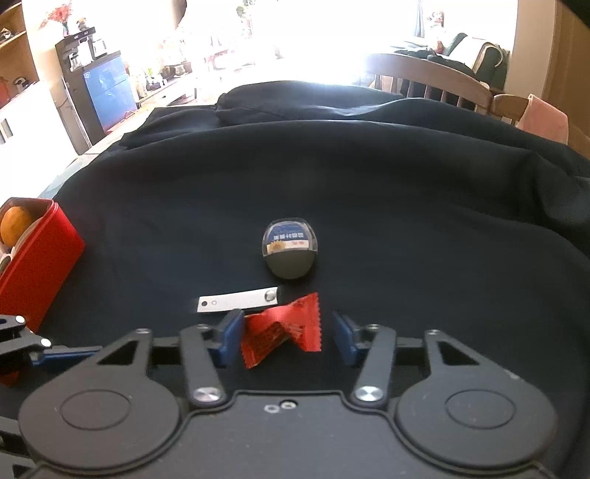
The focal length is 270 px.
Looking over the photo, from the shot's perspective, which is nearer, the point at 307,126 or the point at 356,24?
the point at 307,126

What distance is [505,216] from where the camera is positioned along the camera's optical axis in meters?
0.20

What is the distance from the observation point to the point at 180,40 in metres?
2.24

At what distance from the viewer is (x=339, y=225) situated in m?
0.21

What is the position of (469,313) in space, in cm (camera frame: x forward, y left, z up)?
(15.7, -12.4, -4.2)

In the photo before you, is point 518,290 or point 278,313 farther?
point 518,290

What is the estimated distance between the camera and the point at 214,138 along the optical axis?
24.4 centimetres

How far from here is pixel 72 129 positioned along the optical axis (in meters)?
1.47

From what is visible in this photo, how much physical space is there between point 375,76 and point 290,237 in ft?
2.58

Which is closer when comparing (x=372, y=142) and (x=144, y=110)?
(x=372, y=142)

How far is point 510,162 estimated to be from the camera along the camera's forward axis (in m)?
0.19

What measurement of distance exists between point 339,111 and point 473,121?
0.15 meters

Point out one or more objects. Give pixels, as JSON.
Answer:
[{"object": "orange", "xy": [15, 225]}]

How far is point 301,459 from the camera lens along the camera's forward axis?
3.9 centimetres

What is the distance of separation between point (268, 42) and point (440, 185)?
183.13 inches

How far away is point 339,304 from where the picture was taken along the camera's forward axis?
0.573ft

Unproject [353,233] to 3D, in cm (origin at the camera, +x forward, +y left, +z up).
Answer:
(21.0, -4.9, 1.5)

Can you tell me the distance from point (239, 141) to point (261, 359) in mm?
191
